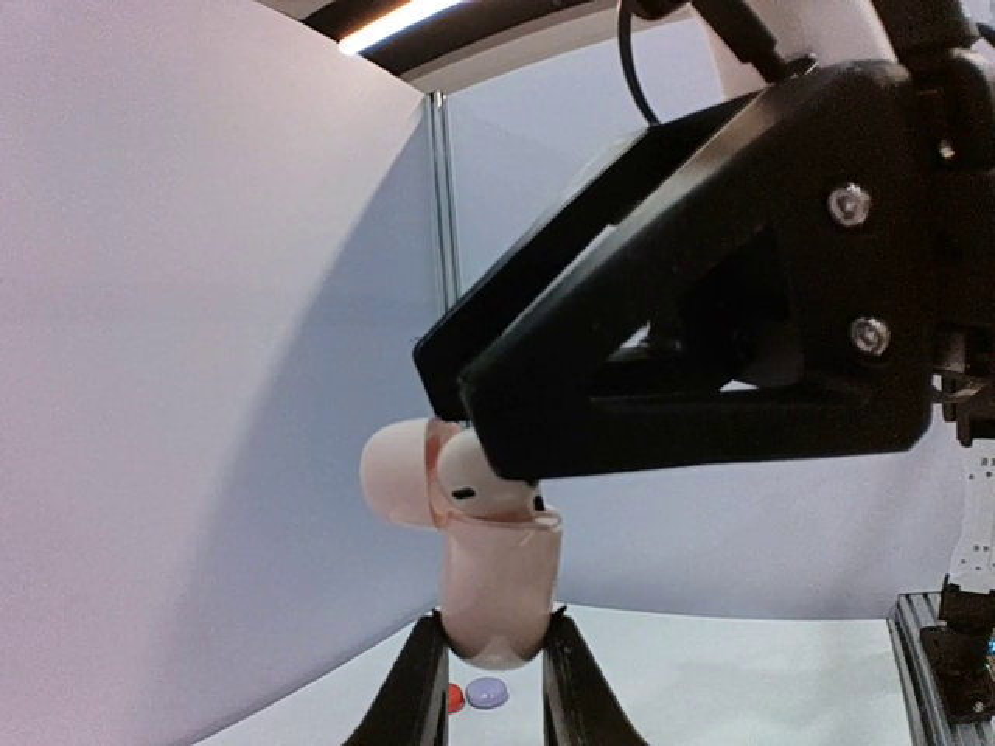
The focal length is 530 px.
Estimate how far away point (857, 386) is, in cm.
7.0
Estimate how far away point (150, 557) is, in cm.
44.7
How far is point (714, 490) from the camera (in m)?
0.73
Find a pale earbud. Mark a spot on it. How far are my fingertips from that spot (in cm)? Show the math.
Where the fingertips would meet: at (495, 641), depth ≈ 9.3 cm
Pale earbud: at (478, 493), depth ≈ 8.0 cm
Forward = object depth - fingertip depth = 8.0 - 9.3 = -1.3 cm
Right of the fingertips ≈ -0.3 cm
Down from the fingertips ≈ -3.3 cm
Straight-line distance = √(forward² + right² + down²) = √((-1.3)² + (-0.3)² + (-3.3)²) = 3.6 cm
